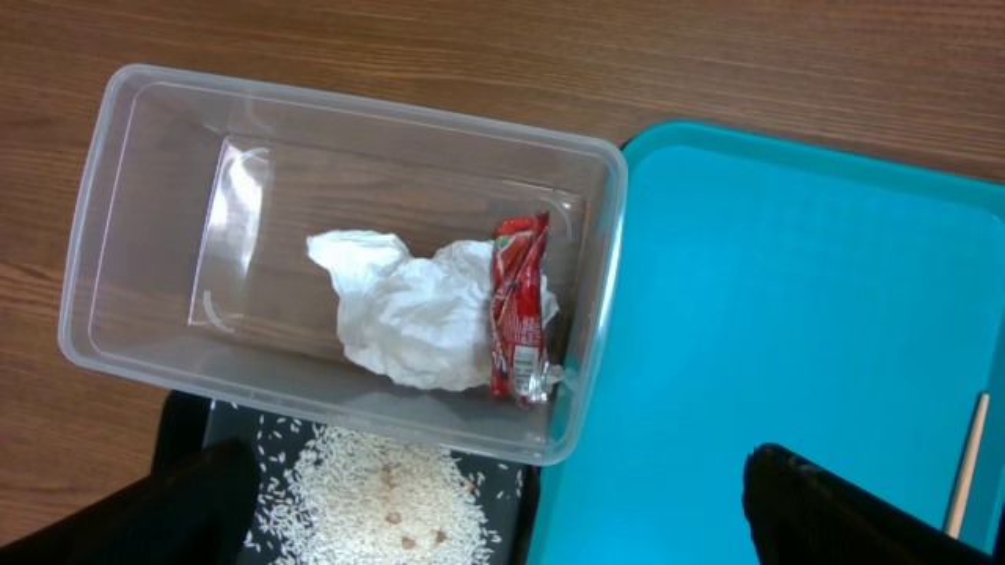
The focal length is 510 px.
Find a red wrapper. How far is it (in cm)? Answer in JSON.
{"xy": [522, 234], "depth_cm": 36.0}
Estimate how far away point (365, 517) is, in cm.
38.2
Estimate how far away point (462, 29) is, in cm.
39.2
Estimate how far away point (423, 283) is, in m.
0.353
